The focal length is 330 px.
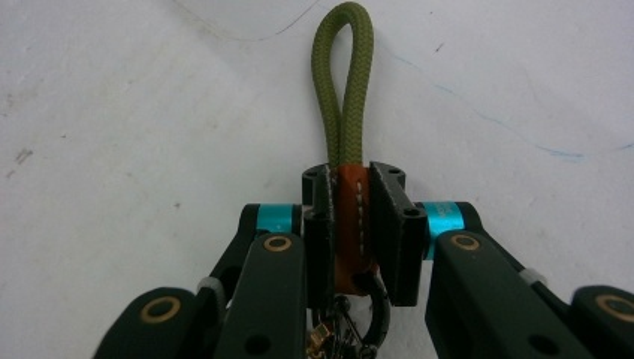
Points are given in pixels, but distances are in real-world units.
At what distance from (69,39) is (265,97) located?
4.36 inches

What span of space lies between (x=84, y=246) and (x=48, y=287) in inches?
0.83

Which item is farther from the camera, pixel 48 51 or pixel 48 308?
pixel 48 51

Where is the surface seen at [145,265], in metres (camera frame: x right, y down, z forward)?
(-0.066, 0.034, 0.125)

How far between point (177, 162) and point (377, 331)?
0.100 m

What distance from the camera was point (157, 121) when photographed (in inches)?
5.51

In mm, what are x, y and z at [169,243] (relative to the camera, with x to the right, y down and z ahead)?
(-57, 25, 126)

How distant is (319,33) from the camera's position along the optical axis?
124 millimetres

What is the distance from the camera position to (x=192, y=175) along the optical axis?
131 mm

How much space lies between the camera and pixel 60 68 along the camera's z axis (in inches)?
6.16

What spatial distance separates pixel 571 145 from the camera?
11.1 centimetres

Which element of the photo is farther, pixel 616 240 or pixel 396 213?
pixel 616 240

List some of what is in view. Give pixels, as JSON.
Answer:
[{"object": "keychain strap", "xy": [344, 96]}]

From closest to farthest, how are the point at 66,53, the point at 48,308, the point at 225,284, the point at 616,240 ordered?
the point at 225,284
the point at 616,240
the point at 48,308
the point at 66,53

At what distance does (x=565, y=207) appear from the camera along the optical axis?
106mm

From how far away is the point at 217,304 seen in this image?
0.065m

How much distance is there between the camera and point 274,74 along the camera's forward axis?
136mm

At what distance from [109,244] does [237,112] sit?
0.073 m
